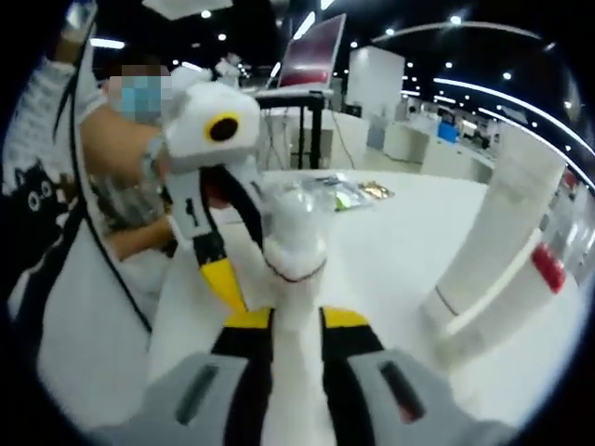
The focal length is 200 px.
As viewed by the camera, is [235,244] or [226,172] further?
[235,244]

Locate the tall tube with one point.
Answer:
(493, 242)

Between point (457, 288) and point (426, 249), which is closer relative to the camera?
point (457, 288)

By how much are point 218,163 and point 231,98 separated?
62 millimetres

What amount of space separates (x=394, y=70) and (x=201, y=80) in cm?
438.9

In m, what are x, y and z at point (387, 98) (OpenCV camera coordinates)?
(1.781, -2.451, 3.010)

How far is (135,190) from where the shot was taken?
1.447ft

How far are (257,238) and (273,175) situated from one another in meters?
0.26

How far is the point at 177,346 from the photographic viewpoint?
0.12 meters

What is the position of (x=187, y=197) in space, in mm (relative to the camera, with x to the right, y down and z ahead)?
(-86, -19, 134)

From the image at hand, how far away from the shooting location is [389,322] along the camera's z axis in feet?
0.49

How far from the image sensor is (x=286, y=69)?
1.780ft

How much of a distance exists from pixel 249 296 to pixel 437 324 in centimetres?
18.5

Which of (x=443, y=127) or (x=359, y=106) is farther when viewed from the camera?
(x=359, y=106)

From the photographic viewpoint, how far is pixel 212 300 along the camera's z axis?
161 millimetres

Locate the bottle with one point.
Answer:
(295,251)

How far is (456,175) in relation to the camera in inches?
70.85

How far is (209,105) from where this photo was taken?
0.344ft

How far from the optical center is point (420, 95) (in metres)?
3.51
